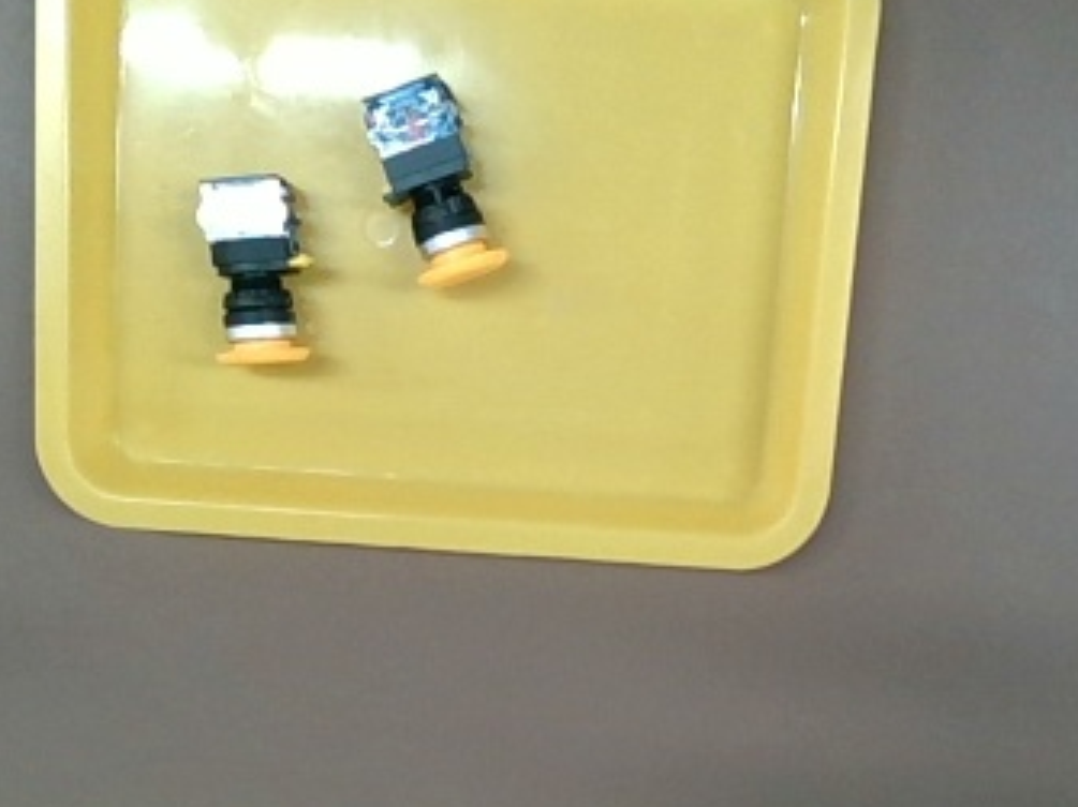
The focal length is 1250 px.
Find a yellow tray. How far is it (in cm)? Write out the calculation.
Position in the image: (761, 204)
Edges: (36, 189), (854, 245)
Size in pixels = √((854 − 36)² + (245 − 189)²) = 820 px
True size ≈ 33.5 cm
Depth = focal length × true size ÷ size in pixels = 1250 × 33.5 ÷ 820 = 51.1 cm
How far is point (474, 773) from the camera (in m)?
0.568
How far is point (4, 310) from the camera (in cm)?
53.8
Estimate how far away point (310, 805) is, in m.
0.571
